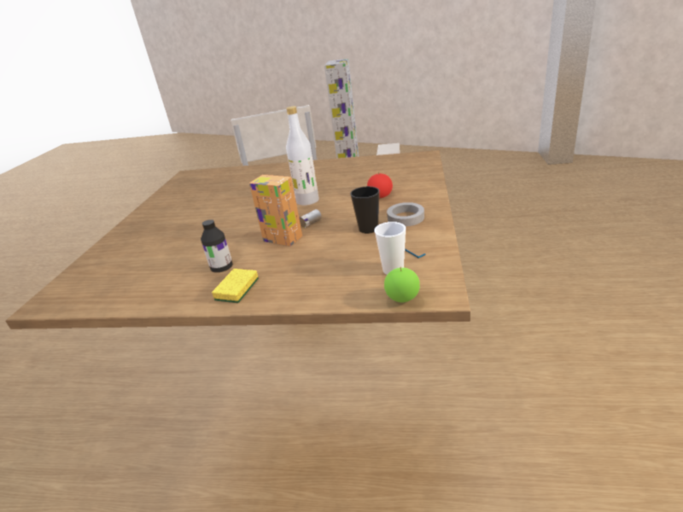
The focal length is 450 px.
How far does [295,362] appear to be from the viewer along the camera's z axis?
76.97 inches

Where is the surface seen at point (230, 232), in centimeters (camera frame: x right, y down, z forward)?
(-33.2, -7.1, 135.1)

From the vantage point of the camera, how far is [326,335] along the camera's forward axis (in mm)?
2079

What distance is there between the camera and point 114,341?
88.08 inches

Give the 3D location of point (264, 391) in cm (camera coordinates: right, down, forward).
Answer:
(-31.5, 55.2, 183.4)

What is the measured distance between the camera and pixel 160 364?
6.722ft

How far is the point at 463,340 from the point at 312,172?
3.358 feet

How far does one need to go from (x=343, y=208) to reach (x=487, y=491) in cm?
97.2

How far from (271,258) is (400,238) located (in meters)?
0.372

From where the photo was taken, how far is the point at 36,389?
2010 millimetres

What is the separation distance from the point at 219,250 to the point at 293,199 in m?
0.237

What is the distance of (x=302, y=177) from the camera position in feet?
4.619

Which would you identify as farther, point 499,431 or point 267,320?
point 499,431

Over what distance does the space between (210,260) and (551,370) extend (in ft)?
4.470

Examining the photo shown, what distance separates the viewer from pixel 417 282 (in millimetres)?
929

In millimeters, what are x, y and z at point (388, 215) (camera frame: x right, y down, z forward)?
(133, -114, 1266)

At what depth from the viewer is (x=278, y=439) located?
162.4 cm

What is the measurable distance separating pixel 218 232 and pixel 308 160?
16.19 inches

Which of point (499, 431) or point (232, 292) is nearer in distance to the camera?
point (232, 292)

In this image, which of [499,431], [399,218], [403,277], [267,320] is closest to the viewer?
[403,277]

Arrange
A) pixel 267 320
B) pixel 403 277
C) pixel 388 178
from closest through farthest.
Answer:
pixel 403 277 < pixel 267 320 < pixel 388 178

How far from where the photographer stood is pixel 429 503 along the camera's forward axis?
4.468 feet
